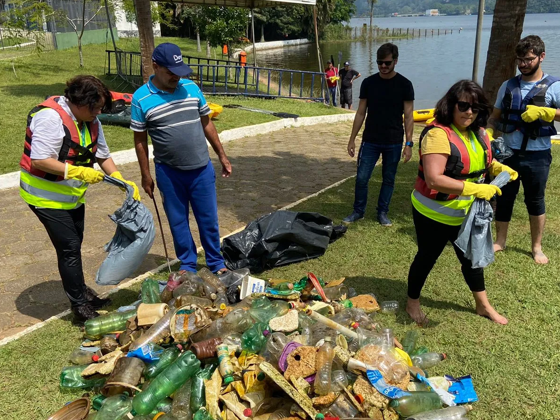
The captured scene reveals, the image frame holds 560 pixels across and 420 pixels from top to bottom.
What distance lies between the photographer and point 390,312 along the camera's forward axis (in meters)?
3.94

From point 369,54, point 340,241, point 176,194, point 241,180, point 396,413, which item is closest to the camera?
point 396,413

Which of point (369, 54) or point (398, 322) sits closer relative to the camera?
point (398, 322)

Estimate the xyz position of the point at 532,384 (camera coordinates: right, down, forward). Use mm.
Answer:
(1645, 1136, 3094)

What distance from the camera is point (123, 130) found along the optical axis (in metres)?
10.0

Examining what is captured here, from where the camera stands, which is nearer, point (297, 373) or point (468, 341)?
point (297, 373)

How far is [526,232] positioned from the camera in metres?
5.45

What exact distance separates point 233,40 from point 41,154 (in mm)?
20227

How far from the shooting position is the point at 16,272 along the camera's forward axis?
4.77 m

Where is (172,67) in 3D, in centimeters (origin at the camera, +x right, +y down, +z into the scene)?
(-80, -107, 373)

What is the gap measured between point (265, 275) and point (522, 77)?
9.81ft

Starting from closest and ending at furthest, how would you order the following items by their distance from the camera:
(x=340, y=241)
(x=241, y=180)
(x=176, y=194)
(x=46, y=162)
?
(x=46, y=162)
(x=176, y=194)
(x=340, y=241)
(x=241, y=180)

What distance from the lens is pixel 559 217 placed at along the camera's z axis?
19.3 ft

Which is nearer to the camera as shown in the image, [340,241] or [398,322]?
[398,322]

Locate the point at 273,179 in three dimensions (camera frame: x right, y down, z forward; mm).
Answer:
(-95, -475, 7656)

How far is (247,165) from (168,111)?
4.53 metres

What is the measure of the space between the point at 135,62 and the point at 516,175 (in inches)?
658

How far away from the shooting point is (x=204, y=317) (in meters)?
3.43

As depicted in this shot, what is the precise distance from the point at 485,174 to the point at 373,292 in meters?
1.45

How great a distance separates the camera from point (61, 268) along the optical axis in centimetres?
376

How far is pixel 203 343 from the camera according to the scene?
3.24 meters

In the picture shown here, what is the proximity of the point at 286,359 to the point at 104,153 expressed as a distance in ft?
7.19

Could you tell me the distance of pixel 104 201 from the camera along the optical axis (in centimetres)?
664
